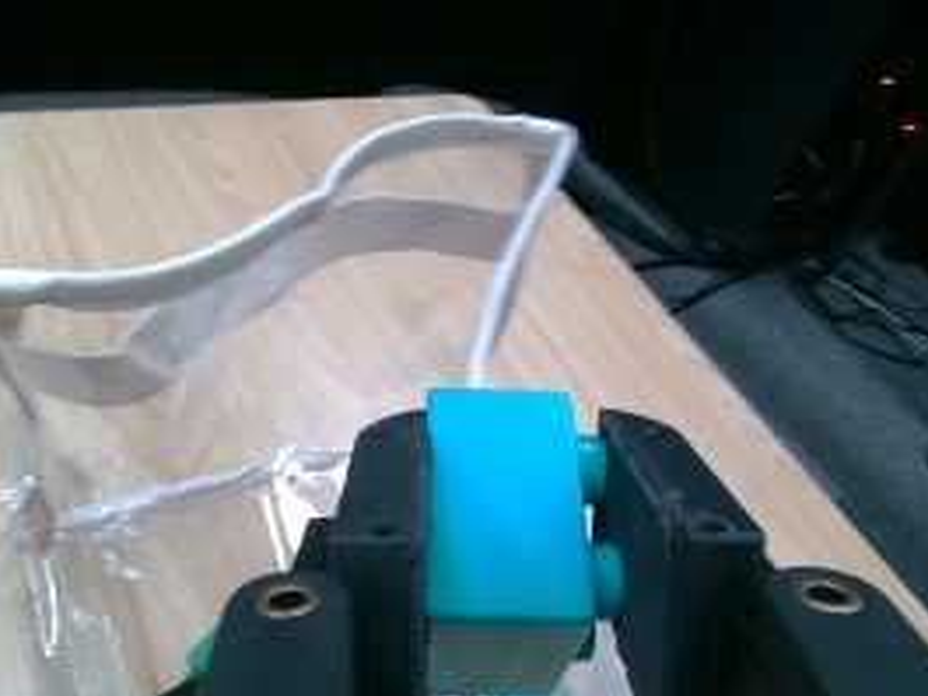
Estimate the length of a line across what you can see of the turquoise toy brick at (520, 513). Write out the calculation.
Actual size ≈ 4.0 cm
Opposite edges: (520, 389), (520, 694)
Size in pixels = 694 - 389 = 305 px
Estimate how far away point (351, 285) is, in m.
0.471
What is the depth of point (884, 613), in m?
0.063
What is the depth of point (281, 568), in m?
0.342
